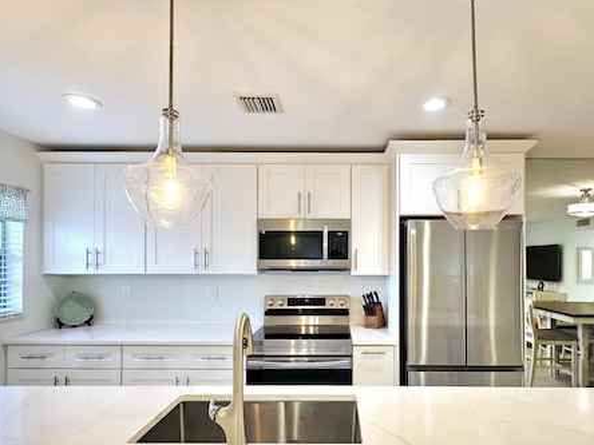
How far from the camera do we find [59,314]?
10.7ft

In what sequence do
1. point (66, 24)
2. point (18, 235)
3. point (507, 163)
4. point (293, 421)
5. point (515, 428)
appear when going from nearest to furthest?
1. point (515, 428)
2. point (293, 421)
3. point (66, 24)
4. point (507, 163)
5. point (18, 235)

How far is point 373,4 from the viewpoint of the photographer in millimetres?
1359

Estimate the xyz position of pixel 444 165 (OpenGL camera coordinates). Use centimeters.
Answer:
(103, 39, -262)

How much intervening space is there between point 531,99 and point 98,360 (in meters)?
3.17

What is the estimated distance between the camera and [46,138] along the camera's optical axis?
308cm

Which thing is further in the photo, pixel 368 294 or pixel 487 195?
pixel 368 294

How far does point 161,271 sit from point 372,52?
2278 mm

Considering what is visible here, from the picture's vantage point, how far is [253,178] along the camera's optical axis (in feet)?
10.1

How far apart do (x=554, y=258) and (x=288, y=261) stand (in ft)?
8.25

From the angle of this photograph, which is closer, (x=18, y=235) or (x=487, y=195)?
(x=487, y=195)

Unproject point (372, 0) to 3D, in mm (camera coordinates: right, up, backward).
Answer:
(261, 738, -1341)

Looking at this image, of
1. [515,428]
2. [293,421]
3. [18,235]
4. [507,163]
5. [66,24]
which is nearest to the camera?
[515,428]

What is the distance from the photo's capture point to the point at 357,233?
292 centimetres

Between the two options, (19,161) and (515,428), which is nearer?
(515,428)

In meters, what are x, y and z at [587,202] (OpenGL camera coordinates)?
(2.62, 0.18, -3.23)

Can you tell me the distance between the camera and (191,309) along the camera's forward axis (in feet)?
11.1

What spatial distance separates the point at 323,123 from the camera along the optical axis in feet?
8.29

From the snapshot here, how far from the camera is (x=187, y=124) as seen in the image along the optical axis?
2.66 meters

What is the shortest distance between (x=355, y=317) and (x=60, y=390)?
218cm

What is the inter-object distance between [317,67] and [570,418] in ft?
5.49

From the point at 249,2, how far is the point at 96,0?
1.70 feet

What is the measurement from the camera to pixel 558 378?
3.62 m
